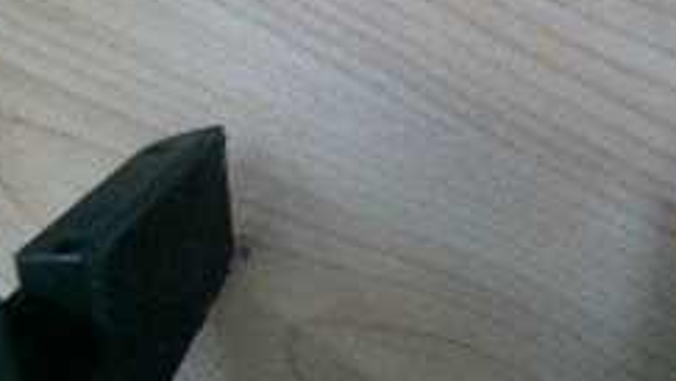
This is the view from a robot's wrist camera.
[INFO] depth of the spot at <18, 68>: 0.13 m
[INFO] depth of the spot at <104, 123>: 0.12 m
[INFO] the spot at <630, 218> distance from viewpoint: 0.10 m
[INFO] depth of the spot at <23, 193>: 0.12 m
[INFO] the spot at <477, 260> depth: 0.10 m
